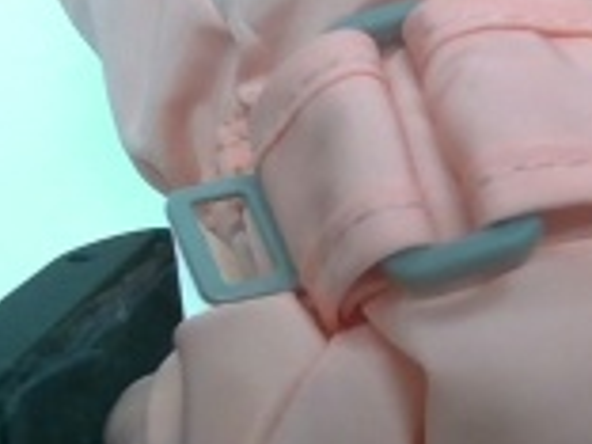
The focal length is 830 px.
<question>Less than 5 inches between the lens and the grey buckle at pixel (233, 240)? Write 1 for yes and 0 for no.</question>
<answer>1</answer>
<question>Give the range difference of the spot at (77, 119) relative to the spot at (411, 229). Give it in inches.</question>
<answer>5.2 inches</answer>
<question>From the camera, how far is the spot at (77, 434) (inches)?</question>
<answer>3.0 inches</answer>
<question>I'd like the distance from the camera to the spot at pixel (495, 407). Give it in inches.</question>
<answer>2.3 inches</answer>
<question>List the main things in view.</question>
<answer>pink fabric, pink strap, grey buckles, dark object</answer>
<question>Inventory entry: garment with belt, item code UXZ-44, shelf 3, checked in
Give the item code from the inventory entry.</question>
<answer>UXZ-44</answer>
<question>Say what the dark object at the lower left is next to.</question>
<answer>The dark object is next to the pink fabric.</answer>
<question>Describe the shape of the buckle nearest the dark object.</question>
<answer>rectangular frame with an open middle</answer>
